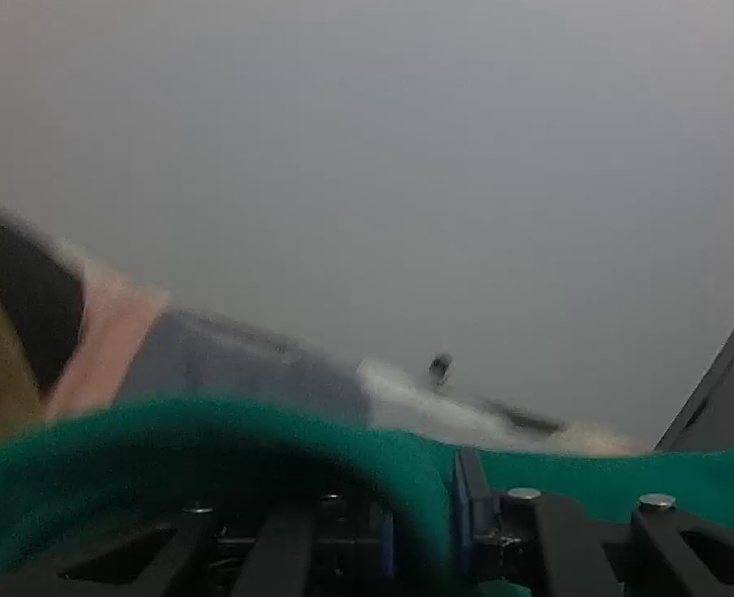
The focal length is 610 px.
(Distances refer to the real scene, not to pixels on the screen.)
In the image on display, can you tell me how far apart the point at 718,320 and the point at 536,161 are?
0.72 meters

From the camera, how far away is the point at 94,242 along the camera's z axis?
138.5cm

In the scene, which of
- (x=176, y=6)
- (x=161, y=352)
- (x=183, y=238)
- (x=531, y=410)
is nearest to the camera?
(x=161, y=352)

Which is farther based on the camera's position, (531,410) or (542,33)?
(531,410)

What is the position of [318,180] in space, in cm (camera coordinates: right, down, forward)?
(-11.0, -26.1, 133.5)

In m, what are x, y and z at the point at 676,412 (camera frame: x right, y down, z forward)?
(0.921, 0.336, 1.631)

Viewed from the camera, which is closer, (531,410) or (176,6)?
(176,6)

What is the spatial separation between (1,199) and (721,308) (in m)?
1.92

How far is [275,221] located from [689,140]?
1.00 metres

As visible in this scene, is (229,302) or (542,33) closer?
(542,33)

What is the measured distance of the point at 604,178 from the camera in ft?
4.36

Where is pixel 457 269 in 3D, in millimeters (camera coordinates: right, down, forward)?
(214, -69, 1433)

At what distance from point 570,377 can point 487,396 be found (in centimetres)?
23.2

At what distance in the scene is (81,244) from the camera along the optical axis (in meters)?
1.39

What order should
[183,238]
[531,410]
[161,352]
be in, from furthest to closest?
1. [531,410]
2. [183,238]
3. [161,352]

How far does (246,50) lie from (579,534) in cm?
128.7

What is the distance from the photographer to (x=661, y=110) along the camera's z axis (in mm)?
1253

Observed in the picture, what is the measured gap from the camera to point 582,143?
129.6cm

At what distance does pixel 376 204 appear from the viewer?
1.36 metres

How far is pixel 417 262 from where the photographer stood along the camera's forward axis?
1.42m

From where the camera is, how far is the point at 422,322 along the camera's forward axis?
1494 millimetres

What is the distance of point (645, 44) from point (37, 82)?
1385 mm

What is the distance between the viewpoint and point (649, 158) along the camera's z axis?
4.277 ft
